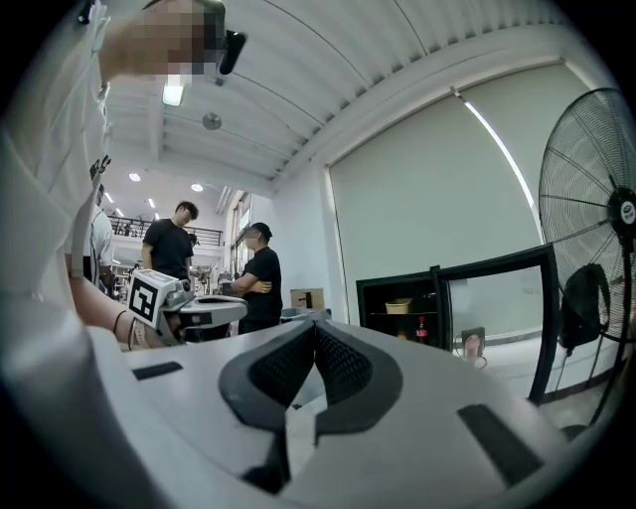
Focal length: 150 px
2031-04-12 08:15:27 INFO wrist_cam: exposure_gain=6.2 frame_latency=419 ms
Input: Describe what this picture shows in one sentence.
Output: A fisheye view past a black-tipped gripper shows a bright white room with people in dark shirts standing in the background, a black shelf unit and a large fan on the right.
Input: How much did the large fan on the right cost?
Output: I can't tell the fan's price from the photo.
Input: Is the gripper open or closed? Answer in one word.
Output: Closed
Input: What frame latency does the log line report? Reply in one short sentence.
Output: The frame latency is 419 ms.
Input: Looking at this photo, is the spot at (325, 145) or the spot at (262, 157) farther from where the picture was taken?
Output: the spot at (262, 157)
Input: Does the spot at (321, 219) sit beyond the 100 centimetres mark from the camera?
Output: yes
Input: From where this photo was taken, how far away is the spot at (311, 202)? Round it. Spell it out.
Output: one hundred eighty-one centimetres
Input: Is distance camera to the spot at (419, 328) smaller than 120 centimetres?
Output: yes
